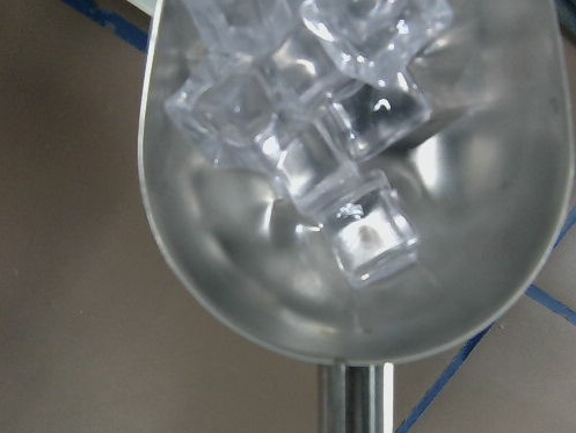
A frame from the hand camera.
How far is the spot at column 231, row 216 to the spot at column 341, row 426?
A: 2.2 inches B: 3.9 inches C: 1.3 inches
A

I want the one farther from the camera, the spot at column 326, row 303 or the spot at column 533, row 354.
A: the spot at column 326, row 303 B: the spot at column 533, row 354
B

The spot at column 408, row 417 vs the spot at column 370, row 426, which is nearer the lens?
A: the spot at column 370, row 426 B: the spot at column 408, row 417
A

